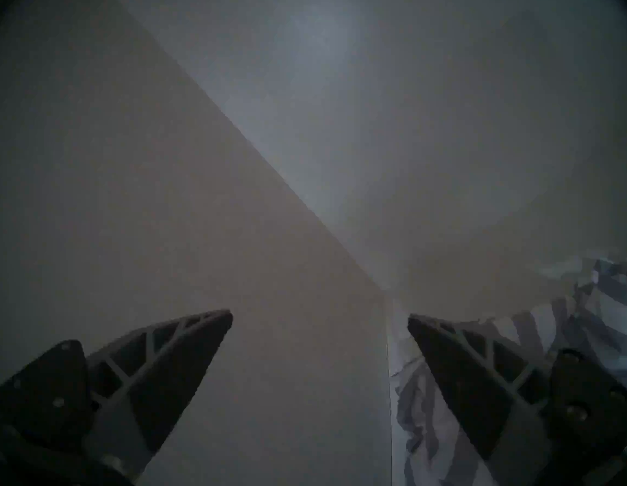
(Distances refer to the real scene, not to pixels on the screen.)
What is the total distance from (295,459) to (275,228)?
0.27 metres

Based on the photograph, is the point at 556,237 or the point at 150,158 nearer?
the point at 150,158

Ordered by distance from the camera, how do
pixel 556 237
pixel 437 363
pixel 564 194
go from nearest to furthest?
pixel 437 363 < pixel 556 237 < pixel 564 194

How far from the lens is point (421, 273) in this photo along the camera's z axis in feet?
1.62

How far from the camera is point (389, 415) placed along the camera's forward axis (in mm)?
343

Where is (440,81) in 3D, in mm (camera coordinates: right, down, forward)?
(184, -236, 351)

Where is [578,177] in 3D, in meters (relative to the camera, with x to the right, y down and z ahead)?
(0.426, -0.104, 0.343)

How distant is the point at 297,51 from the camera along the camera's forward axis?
14.30 inches

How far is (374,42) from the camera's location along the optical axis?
343mm

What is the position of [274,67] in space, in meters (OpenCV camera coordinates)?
(-0.059, -0.267, 0.377)

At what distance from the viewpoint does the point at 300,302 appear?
0.34 meters

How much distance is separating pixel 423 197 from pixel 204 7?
46.6 centimetres

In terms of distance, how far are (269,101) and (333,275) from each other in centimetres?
29.3

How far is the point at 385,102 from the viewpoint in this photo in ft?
1.24

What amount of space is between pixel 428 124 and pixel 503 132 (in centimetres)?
11.9

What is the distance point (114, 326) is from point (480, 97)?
0.51m

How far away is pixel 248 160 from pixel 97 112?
0.690ft

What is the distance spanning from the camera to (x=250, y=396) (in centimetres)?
22.2

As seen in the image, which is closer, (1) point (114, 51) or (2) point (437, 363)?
(2) point (437, 363)

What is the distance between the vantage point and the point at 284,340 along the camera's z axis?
0.28 metres

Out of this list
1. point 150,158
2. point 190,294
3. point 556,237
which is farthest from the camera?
point 556,237

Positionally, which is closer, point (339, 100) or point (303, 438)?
point (303, 438)

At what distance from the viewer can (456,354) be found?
0.08m
